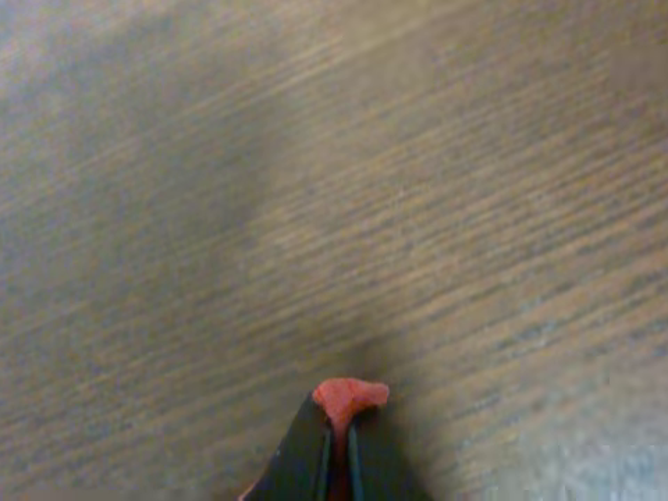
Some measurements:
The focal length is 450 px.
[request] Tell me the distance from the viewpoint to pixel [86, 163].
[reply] Roughly 0.138 m.
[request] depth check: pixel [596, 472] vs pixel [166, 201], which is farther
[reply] Pixel [166, 201].
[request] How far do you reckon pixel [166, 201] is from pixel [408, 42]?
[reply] Roughly 0.084 m.
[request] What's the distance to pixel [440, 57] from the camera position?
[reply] Roughly 0.127 m.
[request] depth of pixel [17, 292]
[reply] Roughly 0.128 m.
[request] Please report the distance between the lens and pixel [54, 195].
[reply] Roughly 0.136 m.
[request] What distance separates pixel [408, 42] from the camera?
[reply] Roughly 0.131 m.
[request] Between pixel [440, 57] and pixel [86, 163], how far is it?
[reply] Roughly 0.110 m.
